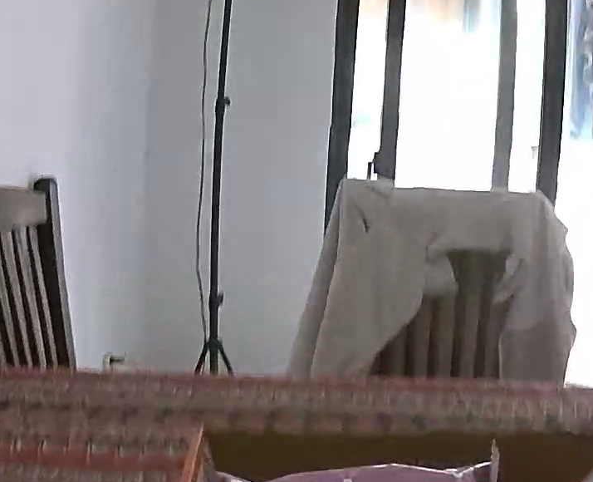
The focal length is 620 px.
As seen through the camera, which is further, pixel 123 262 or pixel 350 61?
pixel 350 61

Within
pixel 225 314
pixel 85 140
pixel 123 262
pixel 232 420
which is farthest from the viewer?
pixel 225 314

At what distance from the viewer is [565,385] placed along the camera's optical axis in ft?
2.263

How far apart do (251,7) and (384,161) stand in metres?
0.674

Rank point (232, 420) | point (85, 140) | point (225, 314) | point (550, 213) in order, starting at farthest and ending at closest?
1. point (225, 314)
2. point (85, 140)
3. point (550, 213)
4. point (232, 420)

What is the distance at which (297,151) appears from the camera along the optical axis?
6.489ft

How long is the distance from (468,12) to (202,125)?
1.183 meters

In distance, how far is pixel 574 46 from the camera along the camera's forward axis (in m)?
2.404

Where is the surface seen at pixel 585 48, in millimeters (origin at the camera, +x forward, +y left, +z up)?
(2428, -1210, 897)

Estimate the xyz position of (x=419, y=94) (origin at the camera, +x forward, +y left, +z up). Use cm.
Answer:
(209.9, -41.2, 52.0)

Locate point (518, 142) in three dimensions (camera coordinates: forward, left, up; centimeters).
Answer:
(208.8, -76.7, 37.1)

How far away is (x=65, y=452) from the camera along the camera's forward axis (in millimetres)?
484

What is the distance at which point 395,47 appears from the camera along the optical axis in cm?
199.7

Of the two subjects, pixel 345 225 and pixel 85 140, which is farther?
pixel 85 140

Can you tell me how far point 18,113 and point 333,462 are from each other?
950 mm

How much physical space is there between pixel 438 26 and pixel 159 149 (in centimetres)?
108.5

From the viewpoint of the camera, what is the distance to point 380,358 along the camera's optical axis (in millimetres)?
1248

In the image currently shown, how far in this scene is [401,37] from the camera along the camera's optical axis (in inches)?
78.40

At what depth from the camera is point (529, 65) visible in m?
2.053

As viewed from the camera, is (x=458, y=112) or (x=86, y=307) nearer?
(x=86, y=307)

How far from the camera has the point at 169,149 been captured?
1932mm

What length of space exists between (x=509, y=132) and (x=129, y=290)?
136.0cm

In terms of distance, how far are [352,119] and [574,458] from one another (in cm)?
174.3
